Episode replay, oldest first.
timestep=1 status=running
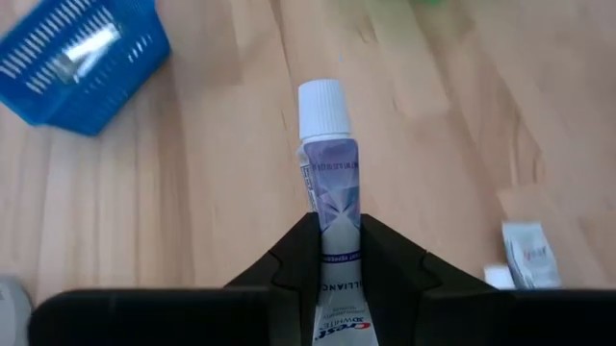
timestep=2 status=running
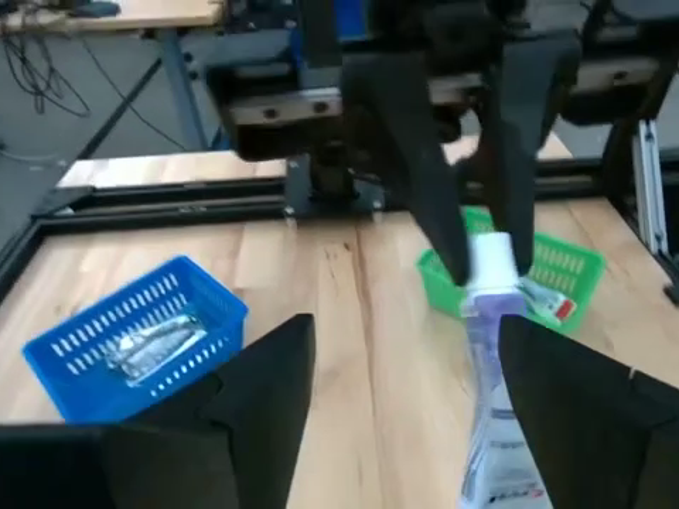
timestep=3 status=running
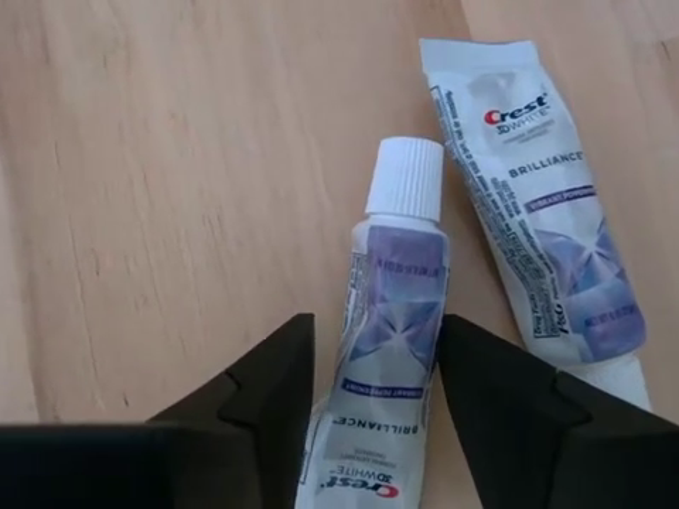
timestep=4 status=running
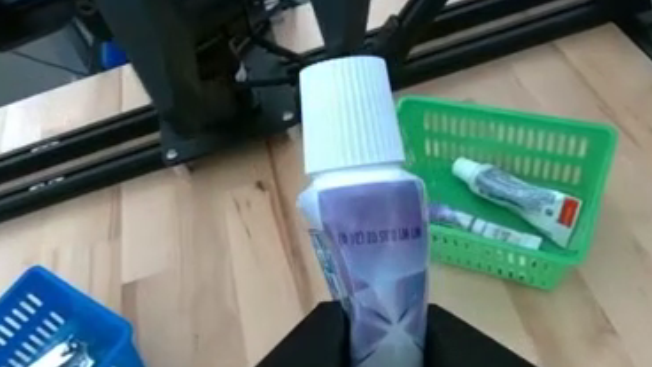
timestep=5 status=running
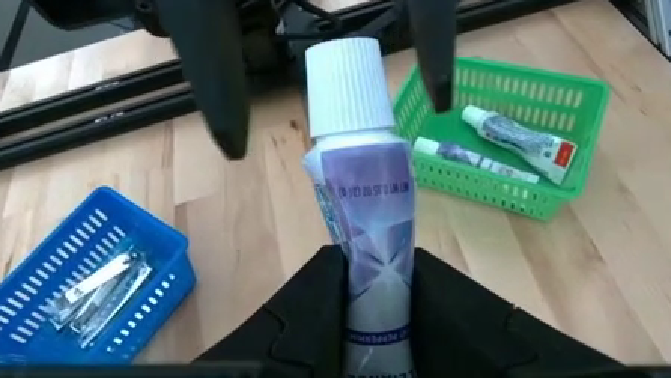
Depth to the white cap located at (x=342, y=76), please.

9.1cm.

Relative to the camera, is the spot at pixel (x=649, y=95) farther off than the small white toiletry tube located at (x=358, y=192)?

Yes.

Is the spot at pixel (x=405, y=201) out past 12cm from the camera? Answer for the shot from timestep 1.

Yes.

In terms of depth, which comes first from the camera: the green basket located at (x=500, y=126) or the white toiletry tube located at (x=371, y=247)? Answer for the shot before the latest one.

The white toiletry tube.

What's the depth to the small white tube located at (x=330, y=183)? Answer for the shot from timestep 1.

9.0cm.

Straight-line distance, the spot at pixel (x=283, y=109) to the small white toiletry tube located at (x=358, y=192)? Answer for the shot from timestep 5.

42.2cm.

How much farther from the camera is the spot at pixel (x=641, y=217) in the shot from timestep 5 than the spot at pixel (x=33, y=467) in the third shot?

32.6cm.

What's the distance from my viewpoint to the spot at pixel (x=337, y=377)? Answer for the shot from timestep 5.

9.1cm.

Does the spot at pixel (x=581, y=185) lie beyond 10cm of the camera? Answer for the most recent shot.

Yes.

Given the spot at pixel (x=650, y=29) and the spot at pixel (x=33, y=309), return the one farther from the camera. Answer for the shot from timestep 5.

The spot at pixel (x=650, y=29).

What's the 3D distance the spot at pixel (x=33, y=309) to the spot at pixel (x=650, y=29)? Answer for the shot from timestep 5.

60.0cm.

